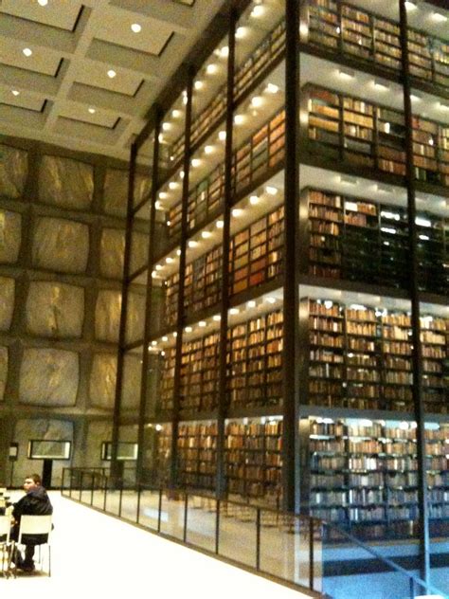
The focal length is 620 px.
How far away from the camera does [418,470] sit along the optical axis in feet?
28.9

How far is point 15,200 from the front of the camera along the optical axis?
16.5m

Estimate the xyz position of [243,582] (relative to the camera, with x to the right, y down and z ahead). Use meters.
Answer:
(0.17, 2.53, 5.52)

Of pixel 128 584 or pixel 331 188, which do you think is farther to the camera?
pixel 331 188

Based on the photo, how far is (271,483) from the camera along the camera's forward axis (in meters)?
9.06

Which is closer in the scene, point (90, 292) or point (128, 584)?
point (128, 584)

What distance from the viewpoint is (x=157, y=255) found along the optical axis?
14.5 meters

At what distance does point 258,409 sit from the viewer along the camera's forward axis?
8938 mm

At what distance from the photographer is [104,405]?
16641 millimetres

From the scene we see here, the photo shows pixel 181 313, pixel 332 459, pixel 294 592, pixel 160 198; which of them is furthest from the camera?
pixel 160 198

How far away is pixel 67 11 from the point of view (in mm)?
12680

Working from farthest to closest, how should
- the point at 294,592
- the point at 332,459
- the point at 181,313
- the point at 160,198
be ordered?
the point at 160,198
the point at 181,313
the point at 332,459
the point at 294,592

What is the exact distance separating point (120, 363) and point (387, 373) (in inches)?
346

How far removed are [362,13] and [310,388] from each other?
6.14m

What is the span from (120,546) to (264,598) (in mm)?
2831

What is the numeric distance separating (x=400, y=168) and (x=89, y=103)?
868cm

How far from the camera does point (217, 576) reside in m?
5.75

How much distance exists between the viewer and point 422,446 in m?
8.88

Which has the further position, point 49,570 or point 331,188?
point 331,188

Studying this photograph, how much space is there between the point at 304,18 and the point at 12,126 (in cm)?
984

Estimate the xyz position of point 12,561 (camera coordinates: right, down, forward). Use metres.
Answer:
(-1.98, 2.45, 5.76)

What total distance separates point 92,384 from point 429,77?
36.5ft

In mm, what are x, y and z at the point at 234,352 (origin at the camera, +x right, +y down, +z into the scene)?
(175, 927, 10875)
